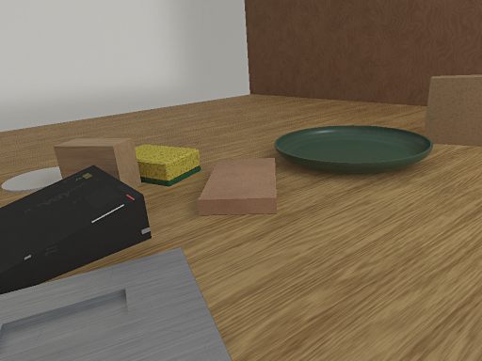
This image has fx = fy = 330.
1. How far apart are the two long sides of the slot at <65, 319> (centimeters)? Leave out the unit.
2.3
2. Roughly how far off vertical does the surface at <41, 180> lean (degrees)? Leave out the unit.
90
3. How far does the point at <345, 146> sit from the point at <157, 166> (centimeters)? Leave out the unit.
26.9
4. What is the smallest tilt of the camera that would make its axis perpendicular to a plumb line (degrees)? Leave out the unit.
20
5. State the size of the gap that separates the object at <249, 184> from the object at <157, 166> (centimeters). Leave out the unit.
2.8
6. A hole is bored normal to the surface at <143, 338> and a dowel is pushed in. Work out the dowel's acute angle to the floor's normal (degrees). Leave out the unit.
0
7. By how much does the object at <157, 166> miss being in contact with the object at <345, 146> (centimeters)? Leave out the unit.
10.0
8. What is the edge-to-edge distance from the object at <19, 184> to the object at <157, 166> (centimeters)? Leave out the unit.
5.3
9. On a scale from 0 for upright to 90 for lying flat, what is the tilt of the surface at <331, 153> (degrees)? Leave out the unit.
90
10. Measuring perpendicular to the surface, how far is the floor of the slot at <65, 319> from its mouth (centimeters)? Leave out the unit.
0.4
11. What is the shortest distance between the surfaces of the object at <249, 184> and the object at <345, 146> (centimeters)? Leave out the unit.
1.2
